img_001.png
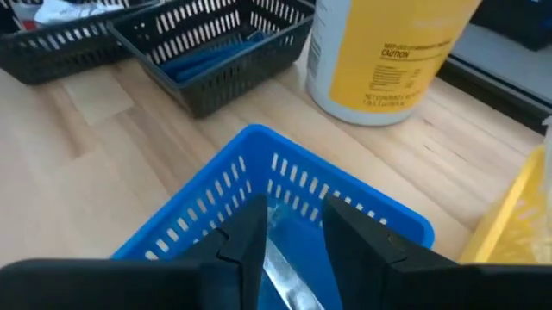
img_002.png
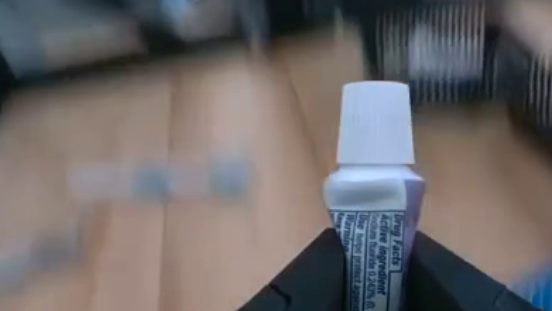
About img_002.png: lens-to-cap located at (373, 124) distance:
9.7 cm
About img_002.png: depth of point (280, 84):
48.1 cm
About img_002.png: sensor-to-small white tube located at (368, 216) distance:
8.9 cm
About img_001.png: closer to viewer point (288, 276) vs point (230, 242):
point (230, 242)
